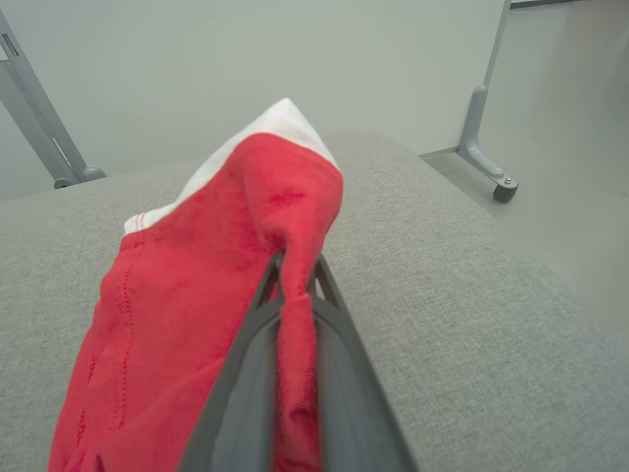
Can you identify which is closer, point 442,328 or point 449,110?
point 442,328

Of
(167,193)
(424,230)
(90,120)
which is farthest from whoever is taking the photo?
(90,120)

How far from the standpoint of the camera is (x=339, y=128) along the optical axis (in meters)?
0.785

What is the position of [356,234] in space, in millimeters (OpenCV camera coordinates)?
(34, -1, 274)

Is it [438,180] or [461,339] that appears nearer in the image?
[461,339]

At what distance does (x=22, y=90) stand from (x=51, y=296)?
52.8 centimetres

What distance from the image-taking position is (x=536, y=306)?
22.2cm

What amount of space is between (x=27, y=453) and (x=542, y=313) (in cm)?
31.1

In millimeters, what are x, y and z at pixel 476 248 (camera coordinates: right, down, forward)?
(124, 10, 261)

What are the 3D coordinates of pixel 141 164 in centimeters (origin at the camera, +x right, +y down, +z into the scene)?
(-37.6, -15.6, 67.5)

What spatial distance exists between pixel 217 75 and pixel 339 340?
0.672 meters

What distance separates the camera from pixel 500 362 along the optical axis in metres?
0.195

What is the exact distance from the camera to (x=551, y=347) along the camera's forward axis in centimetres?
20.1

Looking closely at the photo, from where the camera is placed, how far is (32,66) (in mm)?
500

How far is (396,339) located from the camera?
0.204 meters

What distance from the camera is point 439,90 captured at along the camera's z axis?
0.814 m

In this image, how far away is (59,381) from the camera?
0.586 ft

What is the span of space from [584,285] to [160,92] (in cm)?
98.3

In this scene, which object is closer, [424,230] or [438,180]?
[424,230]

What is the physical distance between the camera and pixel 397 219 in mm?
288

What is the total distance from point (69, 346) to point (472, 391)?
0.801 feet

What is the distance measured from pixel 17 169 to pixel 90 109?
0.201 m

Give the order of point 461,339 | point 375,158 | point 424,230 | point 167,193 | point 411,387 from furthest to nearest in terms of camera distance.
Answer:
1. point 375,158
2. point 167,193
3. point 424,230
4. point 461,339
5. point 411,387
